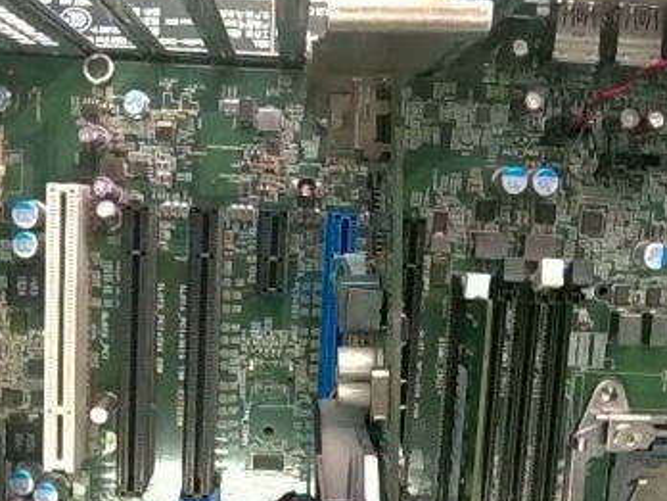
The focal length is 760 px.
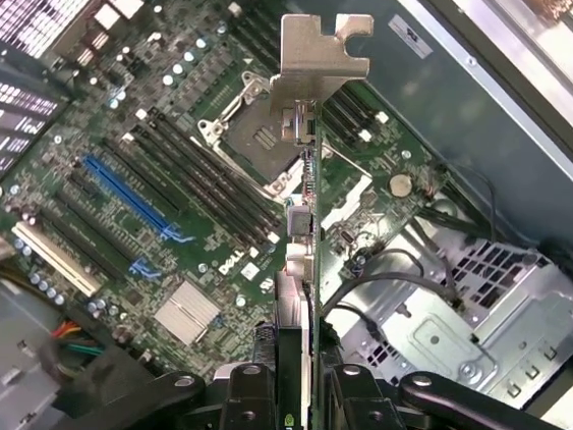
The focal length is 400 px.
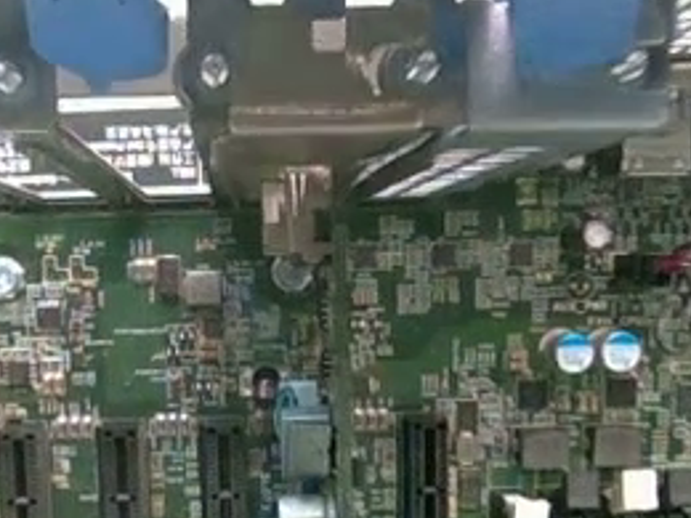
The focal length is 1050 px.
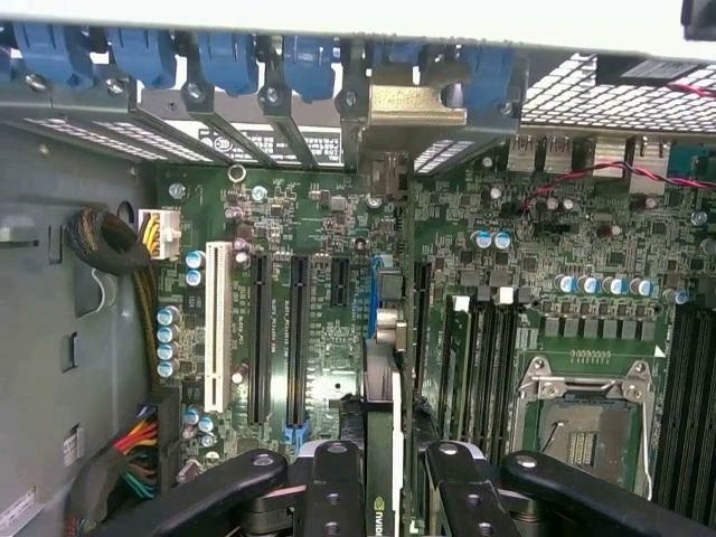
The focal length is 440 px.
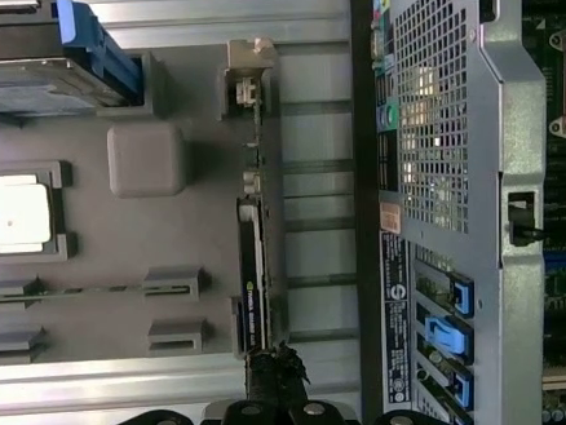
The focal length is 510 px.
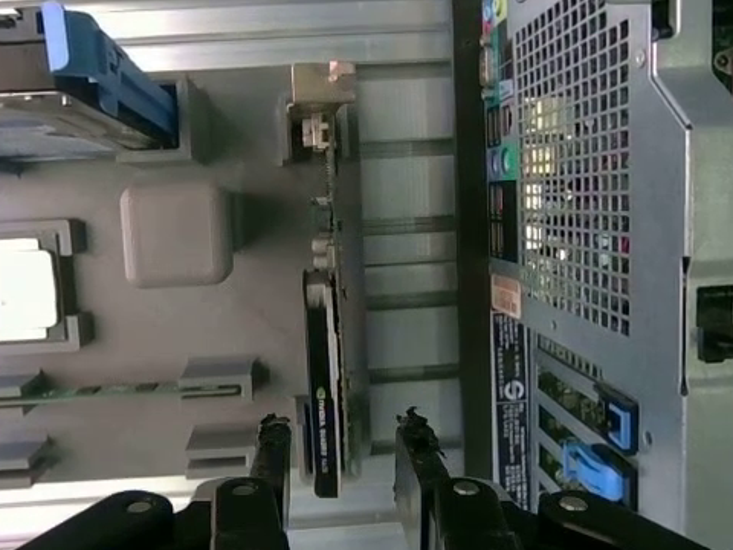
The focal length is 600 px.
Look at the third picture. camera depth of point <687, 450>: 22.2 cm
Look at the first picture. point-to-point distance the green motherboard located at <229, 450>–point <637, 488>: 13.1 cm
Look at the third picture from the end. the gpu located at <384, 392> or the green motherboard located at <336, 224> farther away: the green motherboard
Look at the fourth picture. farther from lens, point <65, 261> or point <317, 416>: point <317, 416>
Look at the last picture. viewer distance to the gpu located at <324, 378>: 23.8 cm
